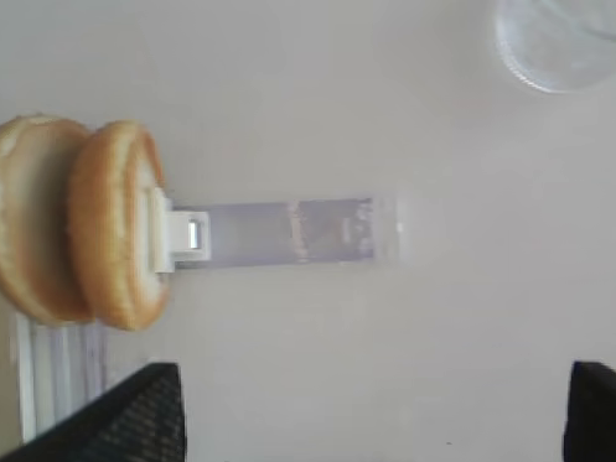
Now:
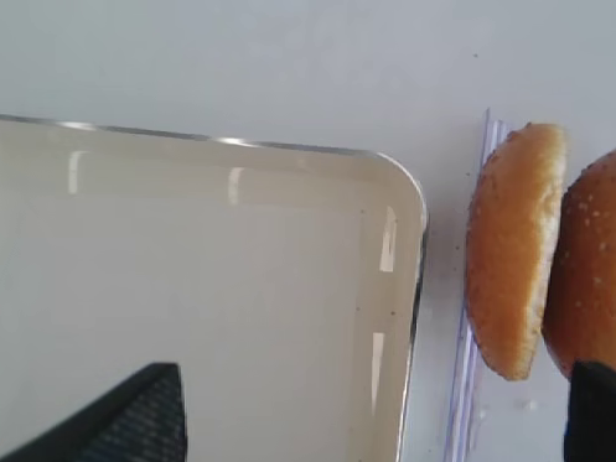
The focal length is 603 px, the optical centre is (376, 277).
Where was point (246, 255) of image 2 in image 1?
out of view
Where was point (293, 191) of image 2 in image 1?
out of view
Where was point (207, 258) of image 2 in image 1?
out of view
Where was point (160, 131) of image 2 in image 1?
out of view
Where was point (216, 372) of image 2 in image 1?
out of view
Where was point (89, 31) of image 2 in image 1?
out of view
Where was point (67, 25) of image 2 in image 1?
out of view
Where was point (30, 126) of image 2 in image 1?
out of view
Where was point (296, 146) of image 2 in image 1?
out of view
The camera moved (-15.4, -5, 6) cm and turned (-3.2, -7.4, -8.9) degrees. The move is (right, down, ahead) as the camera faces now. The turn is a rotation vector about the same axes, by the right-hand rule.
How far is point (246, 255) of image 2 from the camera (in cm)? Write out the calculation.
Match in image 1: out of view, so can't triangulate
Estimated depth: about 29.0 cm
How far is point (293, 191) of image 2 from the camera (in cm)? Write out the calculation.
Match in image 1: out of view, so can't triangulate
Estimated depth: about 28.7 cm
